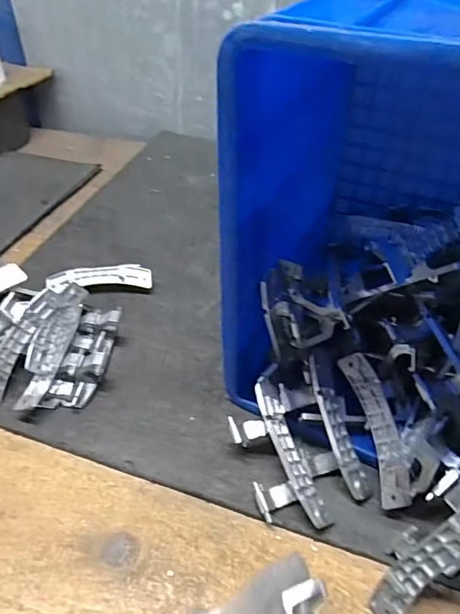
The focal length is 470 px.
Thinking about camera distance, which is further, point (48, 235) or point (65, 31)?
point (65, 31)

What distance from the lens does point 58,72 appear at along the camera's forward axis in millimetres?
1118

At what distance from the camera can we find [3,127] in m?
1.011

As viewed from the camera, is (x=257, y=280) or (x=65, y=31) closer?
(x=257, y=280)

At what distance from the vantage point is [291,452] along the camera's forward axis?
478mm

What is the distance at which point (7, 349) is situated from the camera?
57.1 centimetres

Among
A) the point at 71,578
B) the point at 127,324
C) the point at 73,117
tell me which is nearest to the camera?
the point at 71,578

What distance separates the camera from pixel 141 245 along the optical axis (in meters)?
0.834

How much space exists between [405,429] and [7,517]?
0.411 metres

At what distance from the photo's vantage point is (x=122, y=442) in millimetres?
527

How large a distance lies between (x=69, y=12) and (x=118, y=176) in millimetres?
375

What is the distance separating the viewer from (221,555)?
441 mm

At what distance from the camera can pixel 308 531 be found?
452mm

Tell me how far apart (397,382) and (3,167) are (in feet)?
3.011

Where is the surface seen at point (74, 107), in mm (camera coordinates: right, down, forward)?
(-390, -499, 1169)

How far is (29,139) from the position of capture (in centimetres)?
114.1

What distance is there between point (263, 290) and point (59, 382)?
278mm

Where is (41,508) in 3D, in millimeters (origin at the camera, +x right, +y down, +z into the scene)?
(-192, 206, 477)

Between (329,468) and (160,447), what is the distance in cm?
18.6

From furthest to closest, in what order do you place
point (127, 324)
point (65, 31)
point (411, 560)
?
point (65, 31), point (127, 324), point (411, 560)

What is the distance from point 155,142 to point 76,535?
859mm

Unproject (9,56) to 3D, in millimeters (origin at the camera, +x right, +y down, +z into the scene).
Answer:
(-542, -616, 1147)

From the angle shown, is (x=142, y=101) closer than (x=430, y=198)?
No
